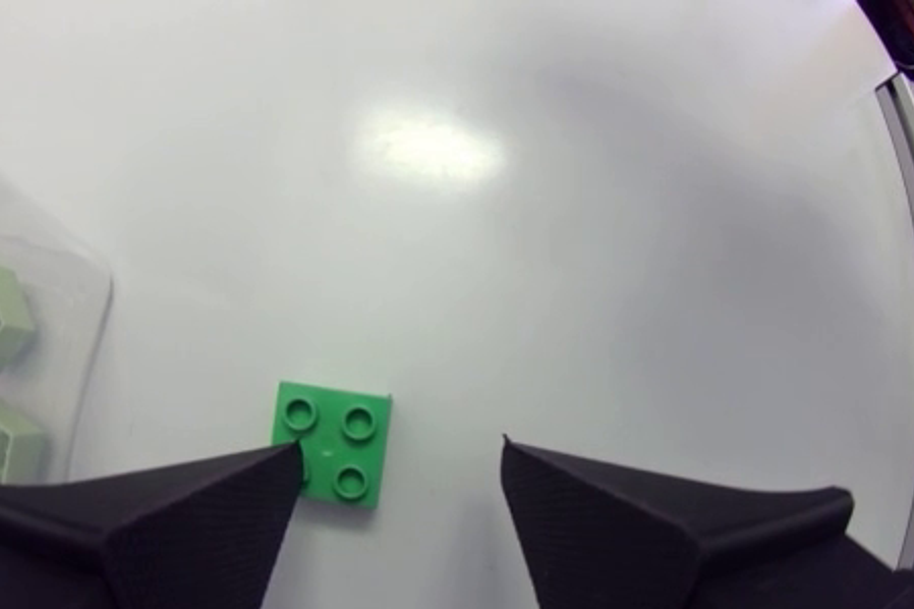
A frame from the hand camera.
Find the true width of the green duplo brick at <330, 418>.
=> 3.1 cm
